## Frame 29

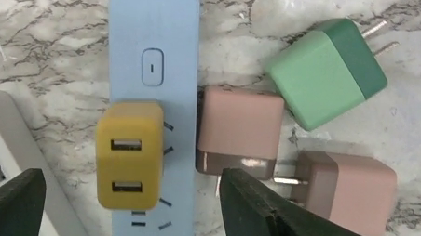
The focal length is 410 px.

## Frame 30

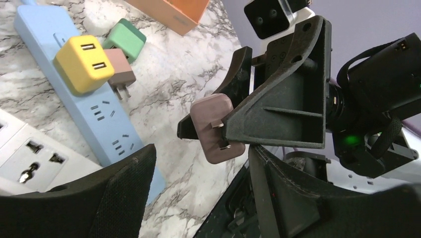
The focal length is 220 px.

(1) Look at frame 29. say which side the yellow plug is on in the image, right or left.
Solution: left
